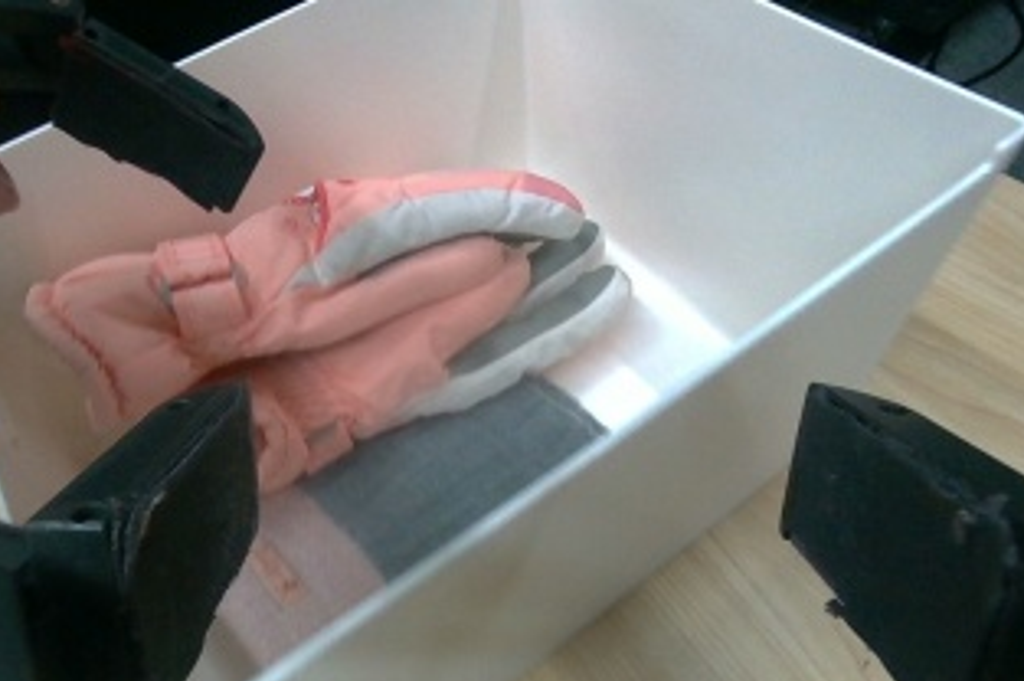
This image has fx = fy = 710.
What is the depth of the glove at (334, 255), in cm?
24.4
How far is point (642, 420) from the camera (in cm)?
15.0
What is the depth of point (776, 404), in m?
0.206
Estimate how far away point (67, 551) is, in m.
0.062
